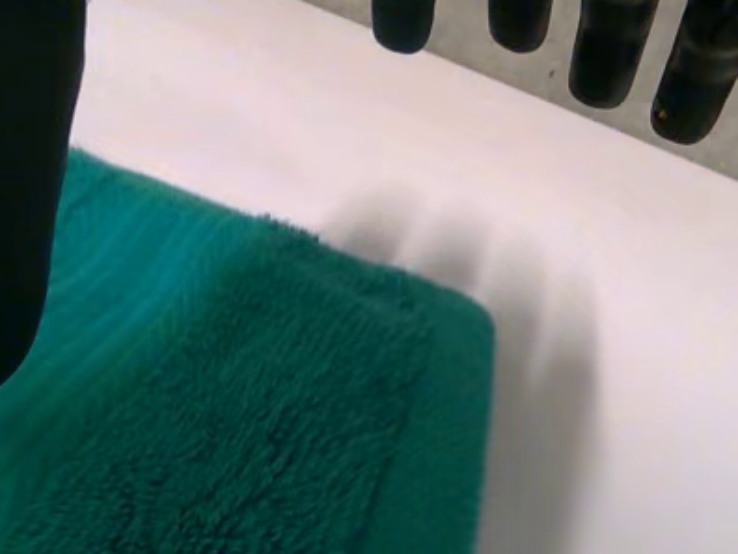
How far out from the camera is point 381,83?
434mm

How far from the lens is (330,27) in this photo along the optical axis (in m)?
0.492

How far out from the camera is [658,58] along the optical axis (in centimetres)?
48.4

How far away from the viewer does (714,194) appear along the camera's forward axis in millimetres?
456

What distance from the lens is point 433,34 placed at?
0.515 meters
